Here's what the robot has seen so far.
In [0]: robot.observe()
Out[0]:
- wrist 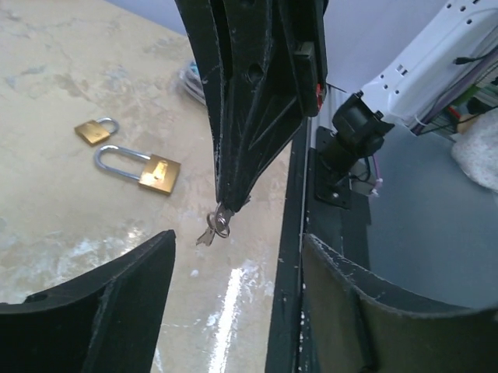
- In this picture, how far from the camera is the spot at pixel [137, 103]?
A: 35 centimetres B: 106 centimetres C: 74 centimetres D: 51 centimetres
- D
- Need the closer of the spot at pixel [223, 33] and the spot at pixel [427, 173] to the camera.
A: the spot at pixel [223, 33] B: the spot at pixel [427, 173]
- A
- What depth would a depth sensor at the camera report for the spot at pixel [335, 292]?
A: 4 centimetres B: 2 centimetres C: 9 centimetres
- C
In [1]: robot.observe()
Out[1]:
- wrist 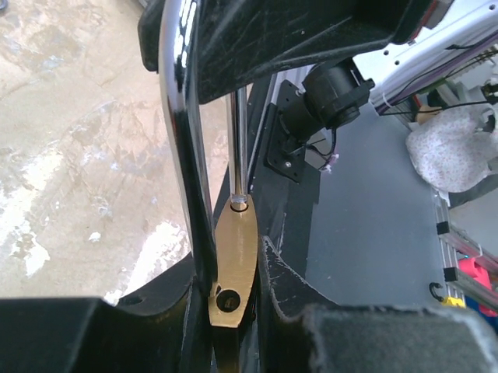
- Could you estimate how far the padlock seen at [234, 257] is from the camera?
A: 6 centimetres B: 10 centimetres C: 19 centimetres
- B
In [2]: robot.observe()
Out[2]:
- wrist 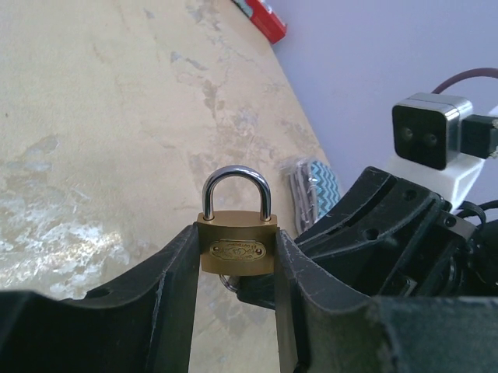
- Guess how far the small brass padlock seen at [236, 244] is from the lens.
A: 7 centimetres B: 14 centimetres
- B
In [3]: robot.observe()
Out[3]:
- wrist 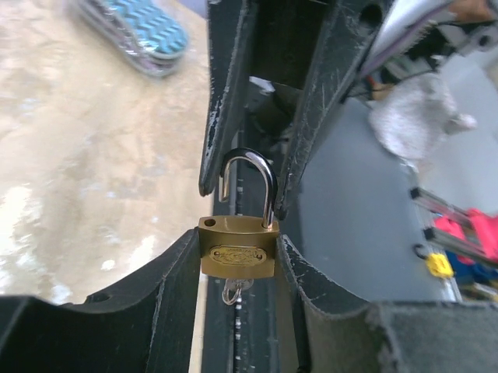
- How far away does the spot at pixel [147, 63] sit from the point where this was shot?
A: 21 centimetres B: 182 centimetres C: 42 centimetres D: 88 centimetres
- C
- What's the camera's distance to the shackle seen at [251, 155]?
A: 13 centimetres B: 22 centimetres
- A
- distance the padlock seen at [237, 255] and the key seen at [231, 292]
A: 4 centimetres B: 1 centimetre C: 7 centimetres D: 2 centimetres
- A
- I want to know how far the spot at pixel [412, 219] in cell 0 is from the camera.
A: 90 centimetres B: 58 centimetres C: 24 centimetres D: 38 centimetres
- B
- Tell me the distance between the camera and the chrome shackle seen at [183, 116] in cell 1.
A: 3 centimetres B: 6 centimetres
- B
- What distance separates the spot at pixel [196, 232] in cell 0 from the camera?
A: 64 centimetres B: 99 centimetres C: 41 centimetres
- C
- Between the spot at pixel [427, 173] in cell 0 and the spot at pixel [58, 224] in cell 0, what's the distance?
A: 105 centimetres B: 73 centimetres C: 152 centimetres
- B
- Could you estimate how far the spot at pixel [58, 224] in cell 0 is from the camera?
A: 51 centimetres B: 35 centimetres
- B
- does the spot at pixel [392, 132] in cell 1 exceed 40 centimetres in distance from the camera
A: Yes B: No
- A
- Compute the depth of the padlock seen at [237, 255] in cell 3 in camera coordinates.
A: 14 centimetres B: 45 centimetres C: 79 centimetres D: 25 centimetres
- A
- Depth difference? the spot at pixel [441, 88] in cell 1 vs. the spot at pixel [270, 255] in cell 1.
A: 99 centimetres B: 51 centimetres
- A
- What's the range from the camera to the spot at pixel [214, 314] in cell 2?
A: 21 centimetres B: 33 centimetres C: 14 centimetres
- B
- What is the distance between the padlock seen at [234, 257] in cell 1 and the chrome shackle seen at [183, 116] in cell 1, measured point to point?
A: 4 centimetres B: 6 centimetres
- B
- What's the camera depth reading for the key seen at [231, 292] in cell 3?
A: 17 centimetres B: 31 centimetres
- A
